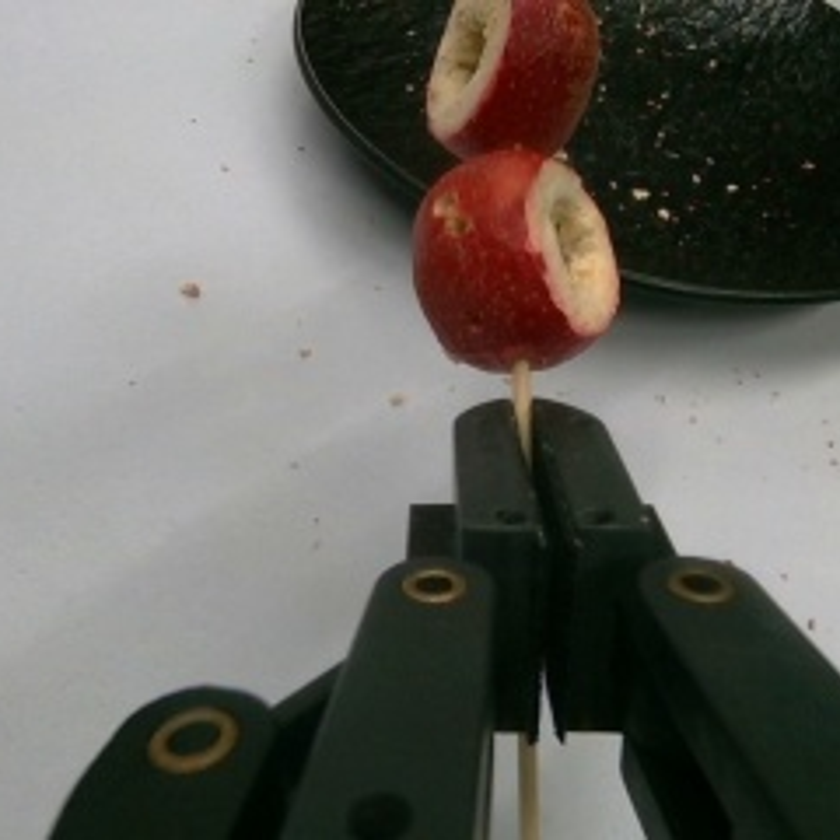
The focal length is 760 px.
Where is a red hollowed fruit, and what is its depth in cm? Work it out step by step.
Position in the image: (512, 253)
Edges: (516, 152), (516, 362)
Span in pixels = 362 − 152 = 210 px
True span ≈ 2.4 cm
Distance = focal length × true span / span in pixels = 760 × 2.4 / 210 = 8.7 cm
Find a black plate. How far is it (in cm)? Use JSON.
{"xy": [771, 159], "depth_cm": 23.5}
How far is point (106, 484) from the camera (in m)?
0.147
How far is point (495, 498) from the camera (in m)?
0.082
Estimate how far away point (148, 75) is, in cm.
22.9
